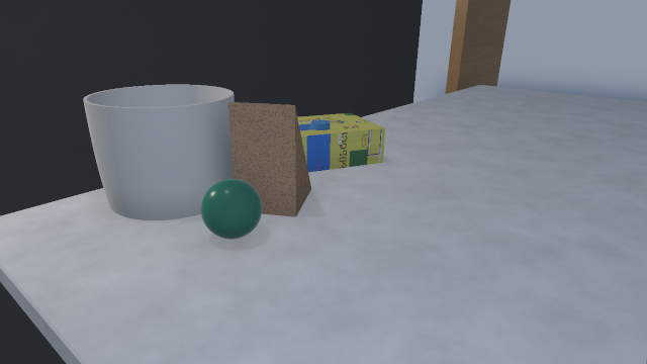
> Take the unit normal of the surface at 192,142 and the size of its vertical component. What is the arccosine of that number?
~89 deg.
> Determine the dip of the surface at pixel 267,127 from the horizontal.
~90 deg.
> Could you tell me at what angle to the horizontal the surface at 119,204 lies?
~83 deg.
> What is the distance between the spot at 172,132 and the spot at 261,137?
~10 cm.
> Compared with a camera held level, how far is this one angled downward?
~21 deg.
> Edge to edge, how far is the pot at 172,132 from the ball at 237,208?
~4 cm.
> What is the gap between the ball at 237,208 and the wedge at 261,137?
~3 cm.
